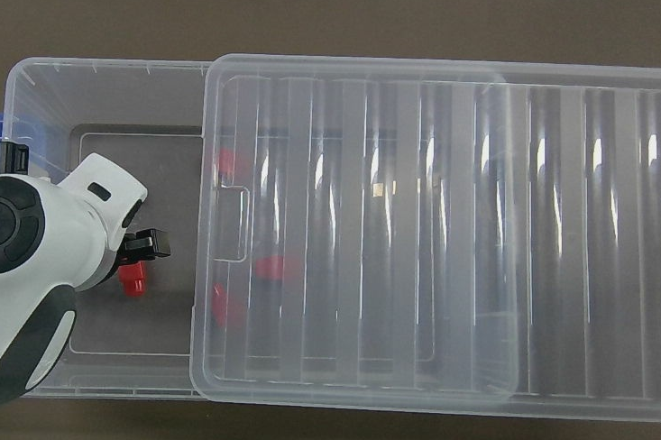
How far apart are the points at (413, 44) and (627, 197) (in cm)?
36.2
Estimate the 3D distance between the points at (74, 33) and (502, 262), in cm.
65.5
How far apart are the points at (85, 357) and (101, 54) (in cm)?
42.9
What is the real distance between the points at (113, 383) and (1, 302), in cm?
43.4
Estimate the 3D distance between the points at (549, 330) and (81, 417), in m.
0.592
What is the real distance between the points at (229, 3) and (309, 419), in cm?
59.8
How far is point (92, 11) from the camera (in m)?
0.891
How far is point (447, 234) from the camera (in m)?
0.681
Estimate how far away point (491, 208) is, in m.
0.686
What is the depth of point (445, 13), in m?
0.894
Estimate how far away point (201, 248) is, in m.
0.672
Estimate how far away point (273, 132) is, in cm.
84.2
